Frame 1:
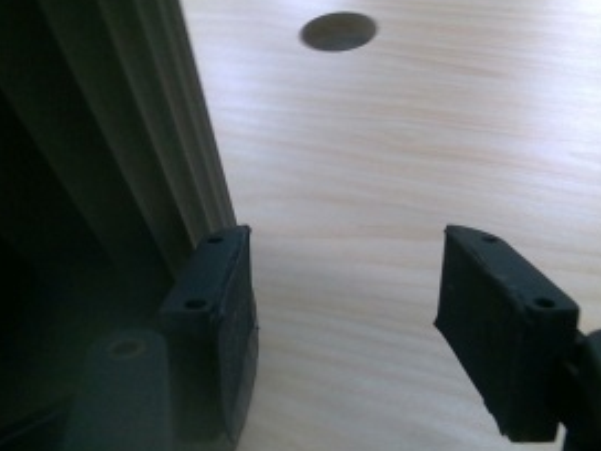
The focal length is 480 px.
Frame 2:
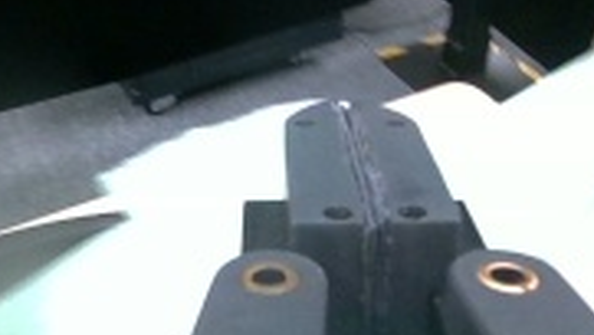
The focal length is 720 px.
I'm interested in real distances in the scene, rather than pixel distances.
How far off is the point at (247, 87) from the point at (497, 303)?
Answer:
roughly 181.1 cm
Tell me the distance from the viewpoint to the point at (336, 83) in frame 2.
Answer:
roughly 188.3 cm
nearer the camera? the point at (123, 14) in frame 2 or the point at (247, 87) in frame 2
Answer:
the point at (123, 14) in frame 2
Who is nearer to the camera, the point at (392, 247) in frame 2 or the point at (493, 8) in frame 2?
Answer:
the point at (392, 247) in frame 2
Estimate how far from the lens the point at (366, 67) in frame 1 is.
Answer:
roughly 27.7 cm
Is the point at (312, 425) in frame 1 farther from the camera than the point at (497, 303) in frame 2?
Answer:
yes
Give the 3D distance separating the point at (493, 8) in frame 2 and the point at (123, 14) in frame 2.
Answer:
roughly 90.7 cm
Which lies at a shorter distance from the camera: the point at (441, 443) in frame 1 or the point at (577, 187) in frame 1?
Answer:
the point at (441, 443) in frame 1
